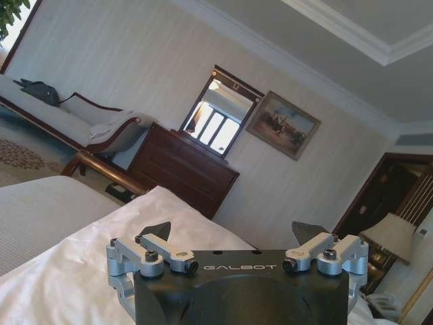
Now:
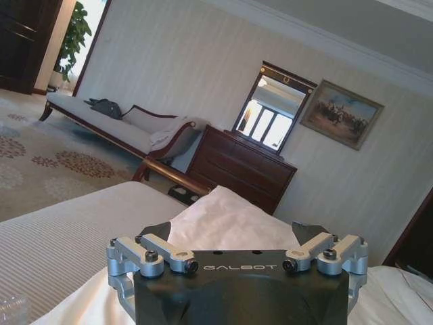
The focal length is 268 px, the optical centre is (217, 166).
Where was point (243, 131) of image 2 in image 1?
[191, 132]
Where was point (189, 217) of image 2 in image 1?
[120, 218]
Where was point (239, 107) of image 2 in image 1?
[188, 108]
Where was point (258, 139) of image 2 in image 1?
[206, 142]
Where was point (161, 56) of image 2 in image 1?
[110, 44]
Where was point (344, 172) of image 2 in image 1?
[283, 180]
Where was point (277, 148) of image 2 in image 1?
[222, 152]
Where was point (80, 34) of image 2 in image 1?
[15, 4]
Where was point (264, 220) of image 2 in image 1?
[200, 223]
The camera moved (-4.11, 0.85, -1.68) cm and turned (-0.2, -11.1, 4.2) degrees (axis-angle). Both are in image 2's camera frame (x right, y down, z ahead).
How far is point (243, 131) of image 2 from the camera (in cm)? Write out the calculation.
Match in image 1: (191, 132)
Lens distortion: small
Corrected for the turn = (191, 132) rotated by (0.2, 11.1, -4.2) degrees = (241, 131)
Disparity in x = 241 - 243 = -2 px, too small to triangulate
Depth ≈ 345.0 cm
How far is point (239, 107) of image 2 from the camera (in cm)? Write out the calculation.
Match in image 1: (188, 108)
Lens distortion: small
Corrected for the turn = (188, 108) rotated by (0.2, 11.1, -4.2) degrees = (236, 108)
Disparity in x = 236 - 239 = -3 px, too small to triangulate
Depth ≈ 344.7 cm
